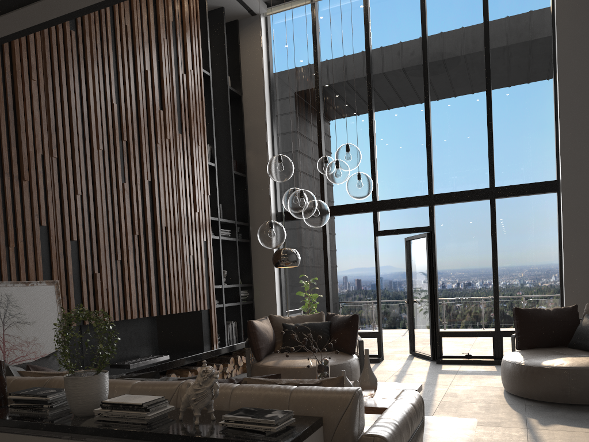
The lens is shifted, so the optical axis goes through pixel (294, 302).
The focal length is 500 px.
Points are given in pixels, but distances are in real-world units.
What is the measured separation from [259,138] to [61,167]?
4.21 meters

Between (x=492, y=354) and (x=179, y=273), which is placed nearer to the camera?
(x=179, y=273)

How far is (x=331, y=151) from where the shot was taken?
8.20 meters

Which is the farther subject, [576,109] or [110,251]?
[576,109]

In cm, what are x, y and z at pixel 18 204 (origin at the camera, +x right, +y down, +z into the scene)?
(-241, -86, 439)

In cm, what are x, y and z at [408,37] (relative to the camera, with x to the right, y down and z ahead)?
(172, -401, 761)

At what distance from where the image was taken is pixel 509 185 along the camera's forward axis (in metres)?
7.18

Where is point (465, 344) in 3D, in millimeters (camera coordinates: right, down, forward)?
(2549, 619, 7525)

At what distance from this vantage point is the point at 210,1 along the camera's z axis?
7.83 meters

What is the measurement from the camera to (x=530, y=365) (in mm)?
5061

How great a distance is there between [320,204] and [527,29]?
5013mm

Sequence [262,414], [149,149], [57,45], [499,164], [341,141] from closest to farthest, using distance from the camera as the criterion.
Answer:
[262,414] → [57,45] → [149,149] → [499,164] → [341,141]

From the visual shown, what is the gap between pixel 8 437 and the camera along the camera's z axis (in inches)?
101

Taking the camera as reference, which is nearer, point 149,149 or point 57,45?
point 57,45

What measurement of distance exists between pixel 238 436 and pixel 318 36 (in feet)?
25.6

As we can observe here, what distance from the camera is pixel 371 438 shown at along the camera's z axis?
225 centimetres

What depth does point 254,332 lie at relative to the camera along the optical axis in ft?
19.9

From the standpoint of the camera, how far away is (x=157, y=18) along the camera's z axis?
20.5 ft

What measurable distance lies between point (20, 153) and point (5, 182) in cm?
32

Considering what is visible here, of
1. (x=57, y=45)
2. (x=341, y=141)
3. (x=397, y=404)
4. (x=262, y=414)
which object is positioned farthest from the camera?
(x=341, y=141)

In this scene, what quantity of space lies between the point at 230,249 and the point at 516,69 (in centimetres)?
494

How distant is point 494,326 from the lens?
23.8ft

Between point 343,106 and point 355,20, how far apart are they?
132 centimetres
